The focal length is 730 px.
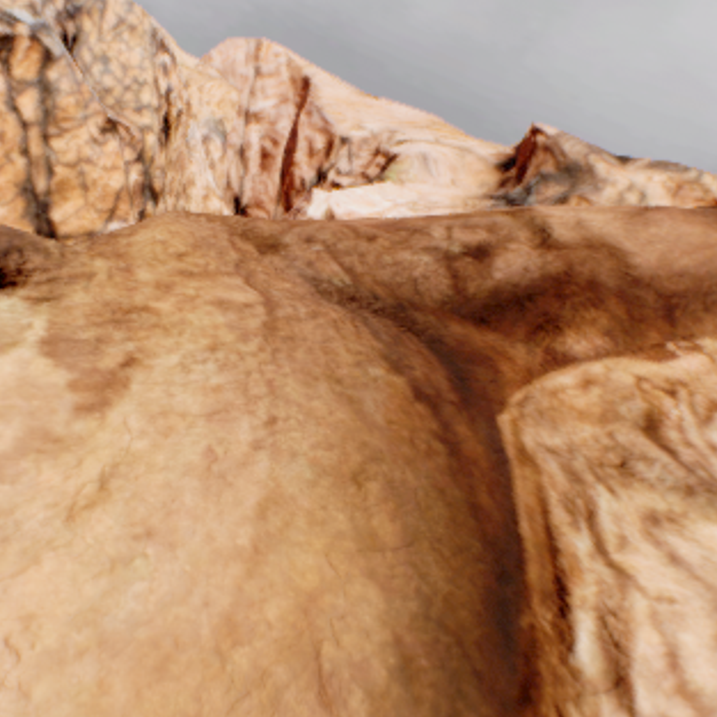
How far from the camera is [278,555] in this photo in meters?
2.48

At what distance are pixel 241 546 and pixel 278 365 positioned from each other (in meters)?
1.12

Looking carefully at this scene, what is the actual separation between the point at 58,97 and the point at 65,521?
31.0 m

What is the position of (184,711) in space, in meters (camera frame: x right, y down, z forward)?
(-0.49, 0.99, 1.98)

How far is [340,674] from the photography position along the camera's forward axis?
2.24 meters

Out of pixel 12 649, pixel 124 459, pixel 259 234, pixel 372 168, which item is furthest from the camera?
pixel 372 168

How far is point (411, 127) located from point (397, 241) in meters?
41.5

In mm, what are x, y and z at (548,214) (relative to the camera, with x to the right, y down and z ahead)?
(1669, -1300, 6895)

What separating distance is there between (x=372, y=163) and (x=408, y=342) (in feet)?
128

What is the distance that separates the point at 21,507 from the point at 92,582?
14.8 inches

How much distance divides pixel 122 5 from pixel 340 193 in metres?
13.3

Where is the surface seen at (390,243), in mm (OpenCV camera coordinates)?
(238, -974, 6331)

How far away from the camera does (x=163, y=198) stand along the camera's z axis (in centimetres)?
3790

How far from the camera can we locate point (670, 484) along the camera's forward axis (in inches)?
170

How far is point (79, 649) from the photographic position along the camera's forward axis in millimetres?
2020

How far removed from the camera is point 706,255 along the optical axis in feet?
20.1

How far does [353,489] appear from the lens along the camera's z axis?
114 inches

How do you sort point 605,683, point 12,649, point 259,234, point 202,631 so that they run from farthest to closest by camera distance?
point 259,234 → point 605,683 → point 202,631 → point 12,649

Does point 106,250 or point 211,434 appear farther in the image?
point 106,250

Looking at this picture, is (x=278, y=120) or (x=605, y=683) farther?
(x=278, y=120)

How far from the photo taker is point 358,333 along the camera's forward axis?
13.4 ft

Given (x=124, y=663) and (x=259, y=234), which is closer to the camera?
(x=124, y=663)

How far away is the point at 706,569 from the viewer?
3602mm
